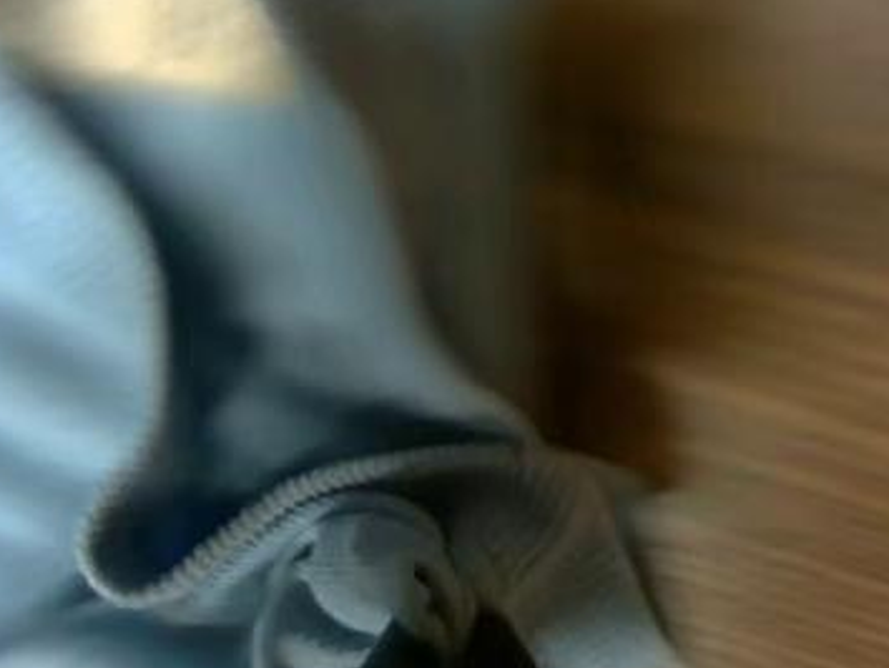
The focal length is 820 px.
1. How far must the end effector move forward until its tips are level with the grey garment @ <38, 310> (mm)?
38
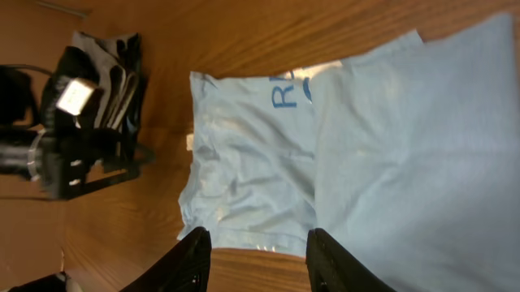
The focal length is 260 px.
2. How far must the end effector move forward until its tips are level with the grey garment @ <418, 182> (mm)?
129
